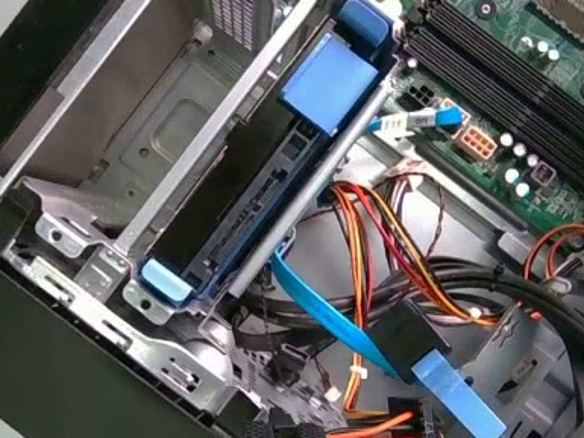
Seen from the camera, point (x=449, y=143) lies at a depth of 35.1 cm.
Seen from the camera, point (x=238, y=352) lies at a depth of 28.5 cm.
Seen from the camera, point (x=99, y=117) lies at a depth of 29.1 cm.
